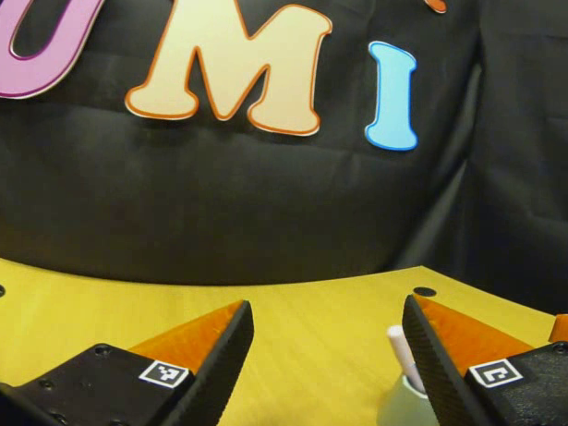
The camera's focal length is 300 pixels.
From the viewpoint of this photo, the spot at (249, 374) is 313 mm away.
From the viewpoint of this photo, the spot at (263, 179) is 544 mm away.
From the viewpoint of this photo, the spot at (474, 172) is 792 mm away.
From the viewpoint of this photo, the spot at (266, 192) is 555 mm away.
